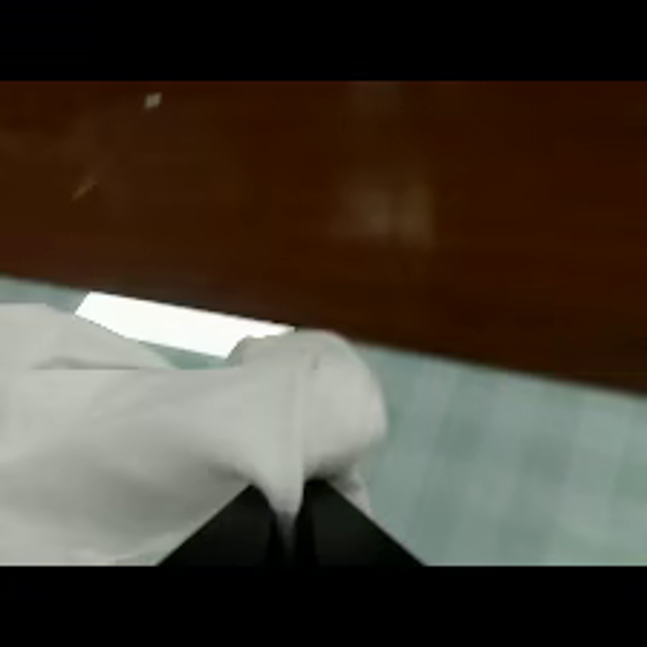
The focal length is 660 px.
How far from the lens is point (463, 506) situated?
0.558m

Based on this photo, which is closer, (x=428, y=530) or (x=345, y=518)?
(x=345, y=518)

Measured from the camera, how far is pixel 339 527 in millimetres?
158

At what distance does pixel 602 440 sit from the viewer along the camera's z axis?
55.3cm

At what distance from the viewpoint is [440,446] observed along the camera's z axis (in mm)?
589

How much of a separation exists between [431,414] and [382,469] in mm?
68

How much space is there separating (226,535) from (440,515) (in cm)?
44.3

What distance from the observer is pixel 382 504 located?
57.6cm

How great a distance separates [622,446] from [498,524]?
121 mm

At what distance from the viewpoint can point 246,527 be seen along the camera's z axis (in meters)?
0.158

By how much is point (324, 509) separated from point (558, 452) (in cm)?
45.3

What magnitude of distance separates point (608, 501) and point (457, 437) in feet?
0.416

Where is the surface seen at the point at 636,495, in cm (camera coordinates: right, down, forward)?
(28.2, 10.8, 52.7)

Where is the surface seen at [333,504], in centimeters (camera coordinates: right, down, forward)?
(1.3, 3.6, 16.5)

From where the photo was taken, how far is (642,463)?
21.14 inches

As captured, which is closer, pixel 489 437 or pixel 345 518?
pixel 345 518

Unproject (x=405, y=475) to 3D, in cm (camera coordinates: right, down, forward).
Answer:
(11.0, 10.2, 58.5)

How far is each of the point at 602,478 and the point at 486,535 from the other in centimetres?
10.5

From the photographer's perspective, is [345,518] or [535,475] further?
[535,475]

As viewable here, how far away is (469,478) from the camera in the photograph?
56.9 centimetres

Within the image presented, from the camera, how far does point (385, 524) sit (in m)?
0.566
